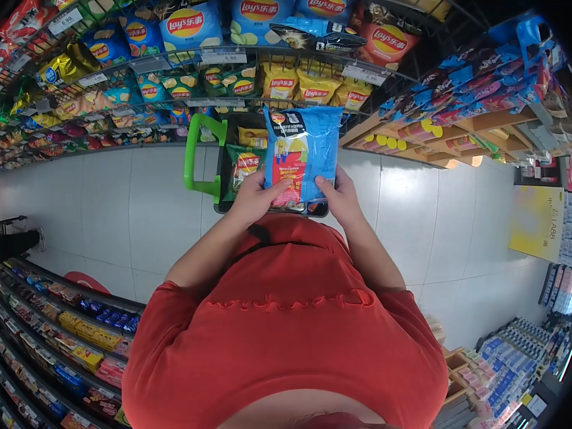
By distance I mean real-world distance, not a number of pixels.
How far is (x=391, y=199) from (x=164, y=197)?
1.568m

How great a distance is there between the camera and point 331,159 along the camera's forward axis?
39.0 centimetres

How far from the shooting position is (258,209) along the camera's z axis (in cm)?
39.6

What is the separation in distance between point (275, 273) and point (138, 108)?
0.778m

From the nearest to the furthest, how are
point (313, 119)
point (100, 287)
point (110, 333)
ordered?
point (313, 119), point (110, 333), point (100, 287)

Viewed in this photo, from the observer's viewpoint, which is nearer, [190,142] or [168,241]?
[190,142]

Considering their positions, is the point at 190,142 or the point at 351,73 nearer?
the point at 351,73

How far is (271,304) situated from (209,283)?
0.501ft

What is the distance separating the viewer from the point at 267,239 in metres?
0.399

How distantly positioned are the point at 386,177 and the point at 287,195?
4.158 ft

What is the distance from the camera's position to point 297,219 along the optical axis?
463mm

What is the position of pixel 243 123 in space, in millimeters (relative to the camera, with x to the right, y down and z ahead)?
(-166, -368, 819)

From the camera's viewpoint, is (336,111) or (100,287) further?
(100,287)

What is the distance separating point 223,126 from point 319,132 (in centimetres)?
48.6

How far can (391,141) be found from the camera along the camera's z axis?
43.42 inches

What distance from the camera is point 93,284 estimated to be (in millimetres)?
1261

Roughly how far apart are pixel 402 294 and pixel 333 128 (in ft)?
1.103

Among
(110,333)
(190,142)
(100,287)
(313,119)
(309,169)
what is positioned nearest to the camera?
(313,119)

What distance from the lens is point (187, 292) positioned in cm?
32.4

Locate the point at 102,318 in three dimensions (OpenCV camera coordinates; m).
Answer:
(-1.252, 0.721, 0.988)

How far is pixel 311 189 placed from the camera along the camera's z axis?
415 mm

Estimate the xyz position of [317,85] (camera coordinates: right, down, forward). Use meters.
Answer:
(0.095, -0.368, 0.548)

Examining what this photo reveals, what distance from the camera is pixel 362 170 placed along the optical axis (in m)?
1.424
